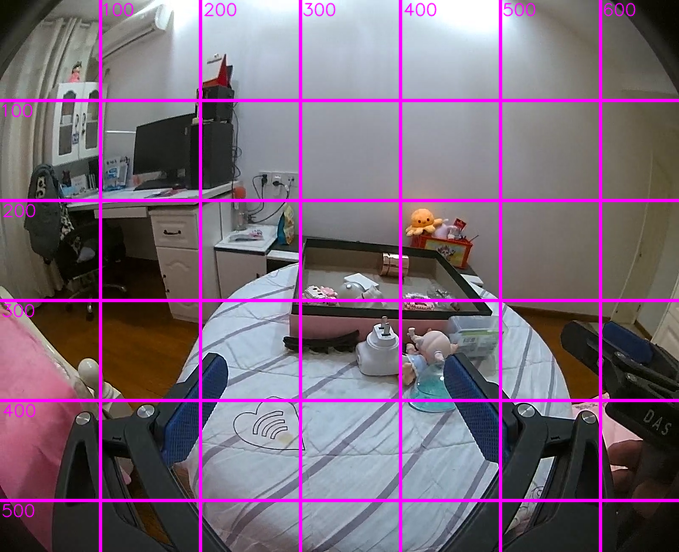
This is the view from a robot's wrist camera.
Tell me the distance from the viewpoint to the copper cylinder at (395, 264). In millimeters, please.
Around 491 mm.
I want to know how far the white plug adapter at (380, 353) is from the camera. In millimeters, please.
I'd say 277 mm.
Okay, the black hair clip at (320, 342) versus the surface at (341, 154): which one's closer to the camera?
The black hair clip at (320, 342) is closer.
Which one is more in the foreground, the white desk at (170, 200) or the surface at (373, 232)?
That's the white desk at (170, 200).
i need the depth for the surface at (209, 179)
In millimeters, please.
It's roughly 1211 mm from the lens.
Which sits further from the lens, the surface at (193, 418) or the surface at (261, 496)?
The surface at (261, 496), it's more distant.
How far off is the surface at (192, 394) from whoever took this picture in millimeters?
Approximately 75 mm.
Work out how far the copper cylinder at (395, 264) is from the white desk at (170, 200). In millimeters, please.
The distance is about 1099 mm.
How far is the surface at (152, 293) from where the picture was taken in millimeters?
Estimated at 1559 mm.
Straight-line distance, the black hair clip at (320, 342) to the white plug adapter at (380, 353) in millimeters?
76 mm
